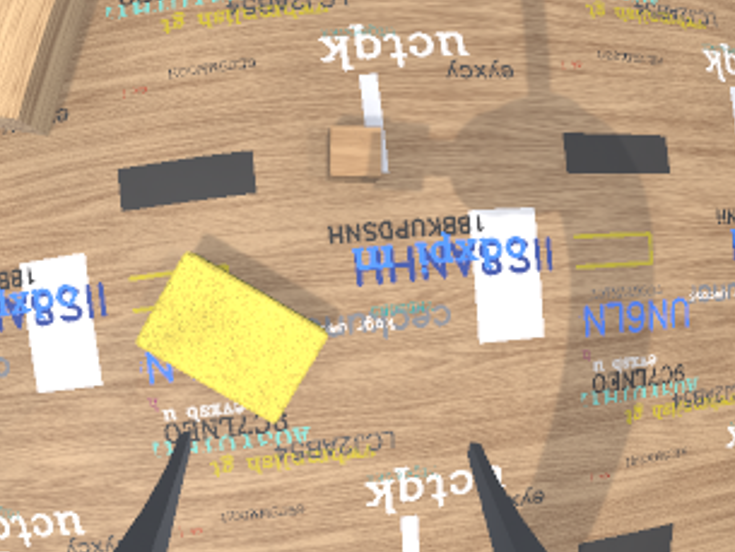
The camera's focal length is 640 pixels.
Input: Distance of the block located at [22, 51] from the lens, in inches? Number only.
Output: 13.9
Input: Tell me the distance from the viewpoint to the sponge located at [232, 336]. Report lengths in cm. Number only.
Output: 39.7
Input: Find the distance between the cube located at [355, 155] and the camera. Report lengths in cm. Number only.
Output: 40.7
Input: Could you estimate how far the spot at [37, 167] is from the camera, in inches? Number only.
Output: 16.2
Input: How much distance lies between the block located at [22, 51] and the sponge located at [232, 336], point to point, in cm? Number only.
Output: 23.3
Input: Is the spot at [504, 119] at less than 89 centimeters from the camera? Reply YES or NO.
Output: YES
